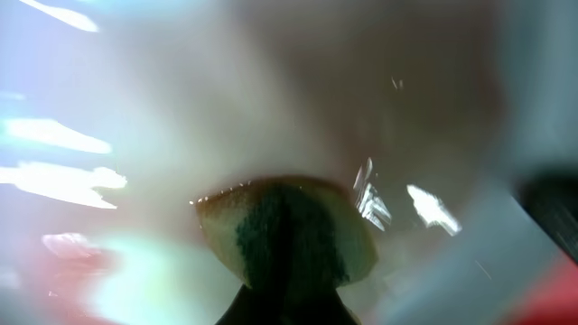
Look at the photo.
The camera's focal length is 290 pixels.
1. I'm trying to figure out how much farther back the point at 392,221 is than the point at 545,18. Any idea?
It's 2.5 cm deeper.
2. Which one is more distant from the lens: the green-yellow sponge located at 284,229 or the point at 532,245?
The point at 532,245 is deeper.
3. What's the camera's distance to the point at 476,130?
8.4 cm.
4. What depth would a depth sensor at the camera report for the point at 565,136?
Approximately 8.6 cm.
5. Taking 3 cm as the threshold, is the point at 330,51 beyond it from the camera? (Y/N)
Y
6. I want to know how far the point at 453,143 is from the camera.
8.5 cm from the camera.
